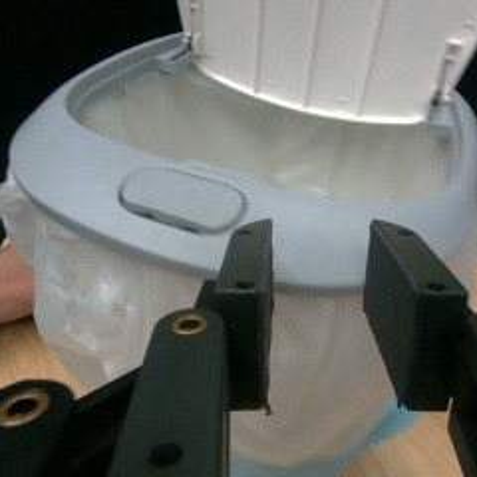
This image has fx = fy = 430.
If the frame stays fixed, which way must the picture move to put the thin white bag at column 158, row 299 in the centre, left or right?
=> right
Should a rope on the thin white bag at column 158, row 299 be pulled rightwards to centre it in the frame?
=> yes
